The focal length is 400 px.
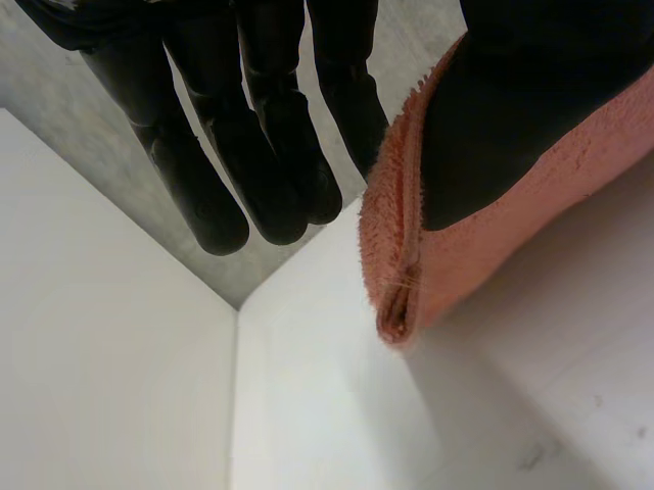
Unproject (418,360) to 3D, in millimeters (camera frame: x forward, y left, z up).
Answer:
(342, -77, -96)

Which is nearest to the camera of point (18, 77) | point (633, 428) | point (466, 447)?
point (633, 428)

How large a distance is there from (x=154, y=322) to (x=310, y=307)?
21.1 centimetres

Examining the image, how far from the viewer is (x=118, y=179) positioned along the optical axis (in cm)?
67.3

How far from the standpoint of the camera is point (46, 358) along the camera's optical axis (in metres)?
0.38

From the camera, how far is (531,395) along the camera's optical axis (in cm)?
25.2

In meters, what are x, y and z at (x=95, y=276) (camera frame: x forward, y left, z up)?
(0.516, 0.301, -0.036)

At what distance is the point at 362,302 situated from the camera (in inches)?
18.76

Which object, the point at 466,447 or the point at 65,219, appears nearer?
the point at 466,447

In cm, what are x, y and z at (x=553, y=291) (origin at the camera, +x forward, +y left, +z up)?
(29.7, -16.8, -3.2)

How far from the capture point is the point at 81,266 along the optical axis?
1.670 feet

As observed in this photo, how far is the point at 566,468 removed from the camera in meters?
0.21

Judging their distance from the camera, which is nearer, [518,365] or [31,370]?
[518,365]

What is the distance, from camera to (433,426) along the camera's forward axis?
0.28m

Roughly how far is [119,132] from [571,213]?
650 millimetres

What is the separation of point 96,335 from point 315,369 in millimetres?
247

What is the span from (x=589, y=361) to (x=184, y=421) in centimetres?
40.1

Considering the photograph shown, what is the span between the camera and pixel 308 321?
536mm

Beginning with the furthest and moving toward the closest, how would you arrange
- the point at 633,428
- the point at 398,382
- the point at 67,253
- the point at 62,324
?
the point at 67,253, the point at 62,324, the point at 398,382, the point at 633,428

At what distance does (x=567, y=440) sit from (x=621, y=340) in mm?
71

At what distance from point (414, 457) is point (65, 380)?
32.4 cm

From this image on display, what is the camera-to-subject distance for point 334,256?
0.63 metres

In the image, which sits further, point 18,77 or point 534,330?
point 18,77
